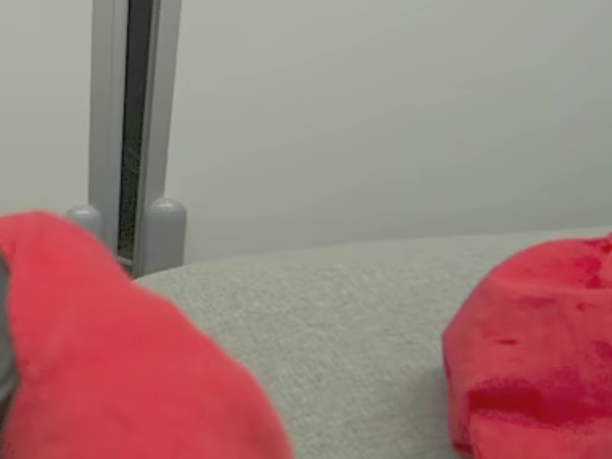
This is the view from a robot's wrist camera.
Out of pixel <256, 324> and pixel <185, 81>, which one is the farther away?
(a) pixel <256, 324> (b) pixel <185, 81>
b
how far away is pixel <350, 169> from pixel <185, 81>
(a) 49 mm (b) 78 mm (c) 125 mm (d) 199 mm
d
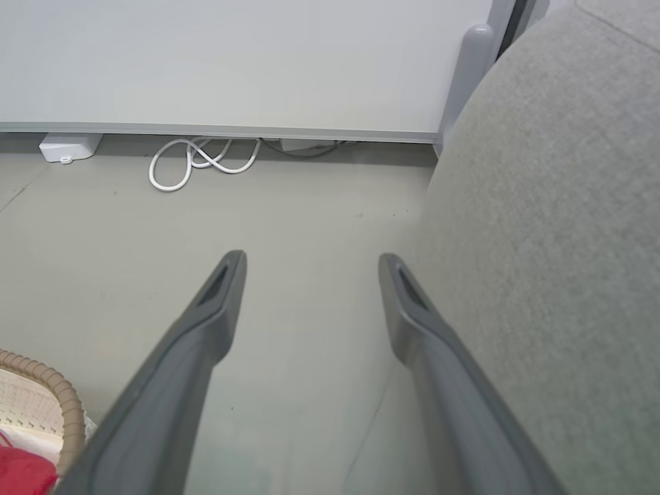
Out of pixel <344, 223> and pixel <608, 390>, which one is the farther away?
(a) pixel <608, 390> (b) pixel <344, 223>
b
how far away is pixel <553, 354> from pixel <344, 223>
(a) 427 mm (b) 872 mm
a
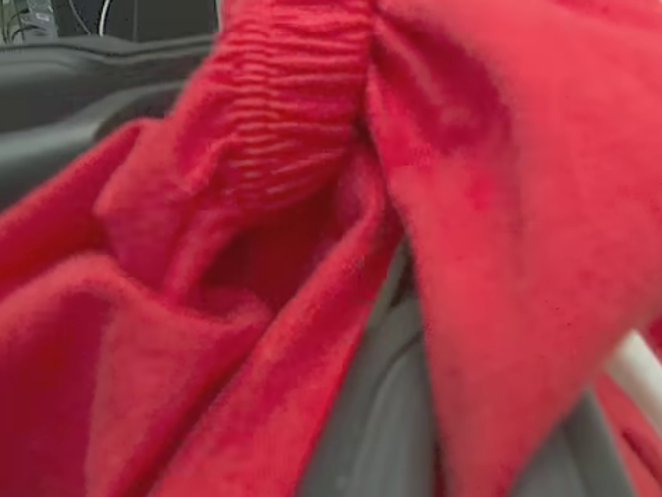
how far away is pixel <216, 128> from pixel <31, 315>
(a) 57 mm (b) 30 mm (c) 16 mm
b
